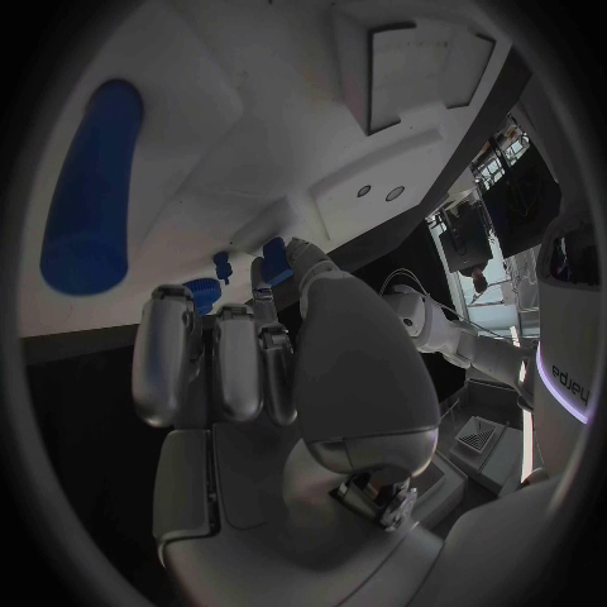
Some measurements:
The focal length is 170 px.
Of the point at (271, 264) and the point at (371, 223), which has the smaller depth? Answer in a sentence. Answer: The point at (271, 264) is nearer.
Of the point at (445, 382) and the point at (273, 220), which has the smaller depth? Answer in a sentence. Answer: The point at (273, 220) is nearer.
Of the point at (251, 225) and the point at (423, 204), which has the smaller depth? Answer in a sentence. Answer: The point at (251, 225) is nearer.
